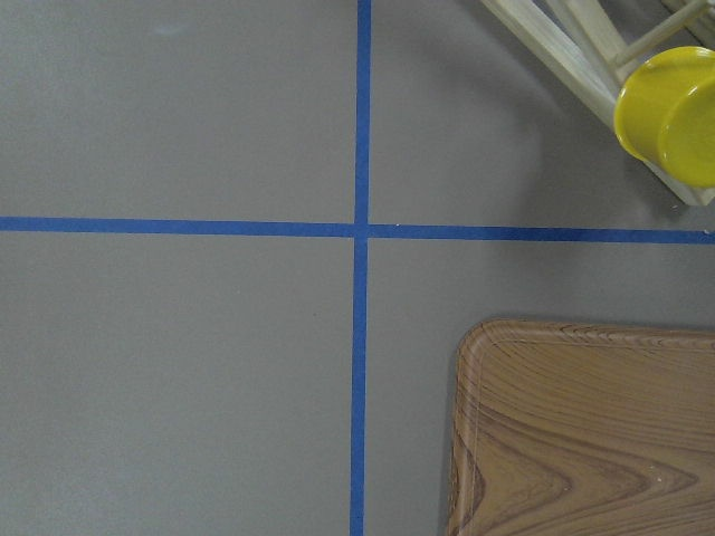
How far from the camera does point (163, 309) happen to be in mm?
373

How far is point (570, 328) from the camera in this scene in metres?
0.38

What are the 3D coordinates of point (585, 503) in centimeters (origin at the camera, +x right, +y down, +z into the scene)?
(16.4, 16.8, 37.2)

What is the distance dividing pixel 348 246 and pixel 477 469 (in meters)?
0.18

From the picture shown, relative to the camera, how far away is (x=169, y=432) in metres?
0.37

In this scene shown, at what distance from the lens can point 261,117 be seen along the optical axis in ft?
1.23

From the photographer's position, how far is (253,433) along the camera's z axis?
37.7 cm

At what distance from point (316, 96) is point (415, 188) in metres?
0.10

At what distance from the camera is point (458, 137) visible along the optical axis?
0.38m

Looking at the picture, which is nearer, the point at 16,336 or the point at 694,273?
the point at 16,336

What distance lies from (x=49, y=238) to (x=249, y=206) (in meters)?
0.14

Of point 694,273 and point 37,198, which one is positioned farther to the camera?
point 694,273

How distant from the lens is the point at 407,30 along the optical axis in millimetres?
381

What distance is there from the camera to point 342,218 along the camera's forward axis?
379mm

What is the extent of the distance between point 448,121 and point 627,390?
23.5 cm

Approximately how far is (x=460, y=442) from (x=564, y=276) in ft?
0.47

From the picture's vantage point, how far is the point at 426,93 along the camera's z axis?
0.38 meters

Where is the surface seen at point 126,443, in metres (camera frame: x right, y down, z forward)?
(-0.166, 0.125, 0.372)

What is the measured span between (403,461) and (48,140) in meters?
0.35

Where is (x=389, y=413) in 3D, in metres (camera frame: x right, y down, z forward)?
(0.023, 0.106, 0.381)
